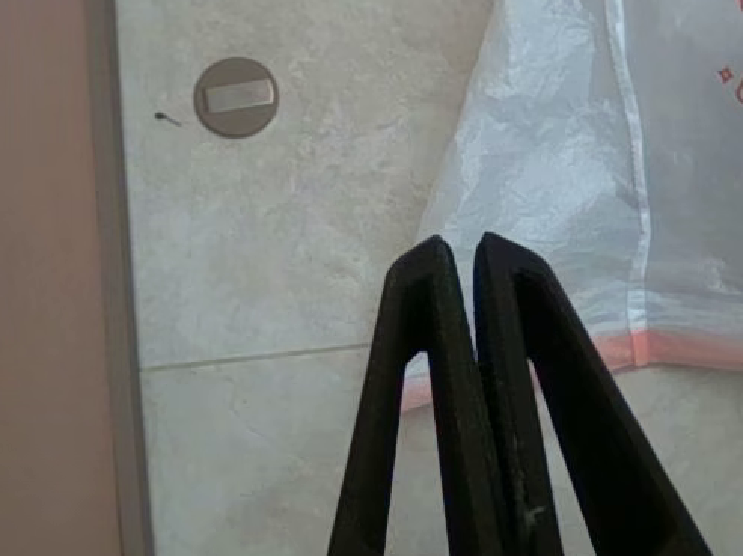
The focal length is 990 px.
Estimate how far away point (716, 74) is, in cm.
54.9
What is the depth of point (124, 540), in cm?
57.8
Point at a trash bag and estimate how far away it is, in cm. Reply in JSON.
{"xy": [703, 146], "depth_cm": 57.7}
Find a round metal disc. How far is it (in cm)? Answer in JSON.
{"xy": [234, 86], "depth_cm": 69.9}
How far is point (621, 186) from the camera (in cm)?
61.6
